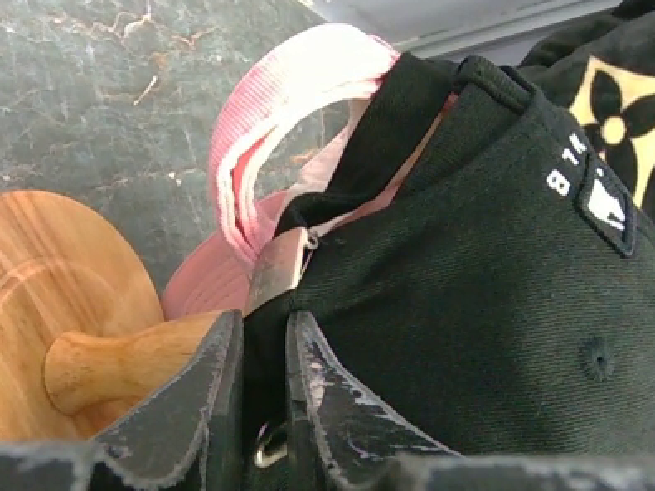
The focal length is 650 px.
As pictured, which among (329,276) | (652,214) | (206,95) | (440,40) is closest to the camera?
(329,276)

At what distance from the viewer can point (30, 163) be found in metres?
0.29

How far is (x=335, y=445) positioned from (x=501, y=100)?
120 mm

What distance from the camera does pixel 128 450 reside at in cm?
7.2

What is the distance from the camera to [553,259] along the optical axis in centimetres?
16.6

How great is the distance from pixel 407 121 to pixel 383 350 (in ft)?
0.19

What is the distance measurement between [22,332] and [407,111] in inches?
6.79

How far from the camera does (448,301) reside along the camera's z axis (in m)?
0.16

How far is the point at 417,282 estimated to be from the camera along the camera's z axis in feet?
0.52

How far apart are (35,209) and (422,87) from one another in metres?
0.18

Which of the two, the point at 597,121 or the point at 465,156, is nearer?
the point at 465,156

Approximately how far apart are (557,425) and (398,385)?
3.8cm

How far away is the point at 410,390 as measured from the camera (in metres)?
0.15

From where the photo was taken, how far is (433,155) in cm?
16.3

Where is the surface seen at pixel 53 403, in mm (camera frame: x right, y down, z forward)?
(-108, 63, 248)

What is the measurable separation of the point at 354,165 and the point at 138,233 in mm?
222

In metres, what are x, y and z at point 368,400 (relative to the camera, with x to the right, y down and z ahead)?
(0.006, 0.022, 0.093)

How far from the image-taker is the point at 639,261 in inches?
6.99

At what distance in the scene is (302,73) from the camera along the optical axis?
153 mm

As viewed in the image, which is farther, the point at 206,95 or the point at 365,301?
the point at 206,95

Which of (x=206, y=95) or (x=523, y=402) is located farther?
(x=206, y=95)

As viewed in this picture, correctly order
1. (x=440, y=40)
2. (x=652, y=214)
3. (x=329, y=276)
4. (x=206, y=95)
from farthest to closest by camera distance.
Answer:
(x=440, y=40)
(x=652, y=214)
(x=206, y=95)
(x=329, y=276)

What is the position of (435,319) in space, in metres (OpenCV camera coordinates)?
(0.026, 0.018, 0.158)
